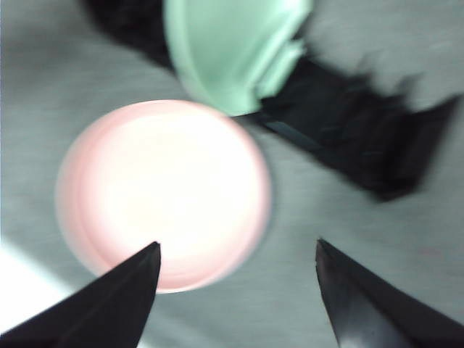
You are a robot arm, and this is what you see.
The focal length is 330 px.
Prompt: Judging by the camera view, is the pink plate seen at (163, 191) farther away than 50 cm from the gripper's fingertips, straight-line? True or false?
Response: false

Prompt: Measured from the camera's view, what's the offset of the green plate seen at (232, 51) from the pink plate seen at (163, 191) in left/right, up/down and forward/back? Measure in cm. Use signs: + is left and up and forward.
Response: [-7.8, +14.9, -2.4]

